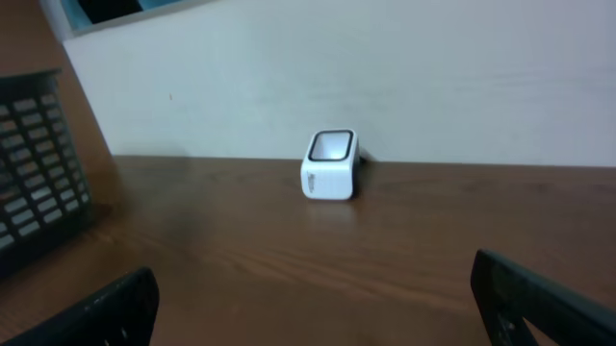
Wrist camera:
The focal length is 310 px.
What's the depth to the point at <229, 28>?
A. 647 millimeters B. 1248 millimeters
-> A
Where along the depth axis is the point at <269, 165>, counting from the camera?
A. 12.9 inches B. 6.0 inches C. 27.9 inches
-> C
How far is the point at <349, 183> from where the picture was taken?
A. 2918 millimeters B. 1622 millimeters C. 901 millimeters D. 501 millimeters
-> D
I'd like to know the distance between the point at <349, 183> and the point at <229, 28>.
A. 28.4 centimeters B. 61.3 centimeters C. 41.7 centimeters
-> C
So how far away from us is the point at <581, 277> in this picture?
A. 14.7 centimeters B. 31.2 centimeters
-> B
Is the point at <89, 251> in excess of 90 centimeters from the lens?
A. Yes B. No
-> B
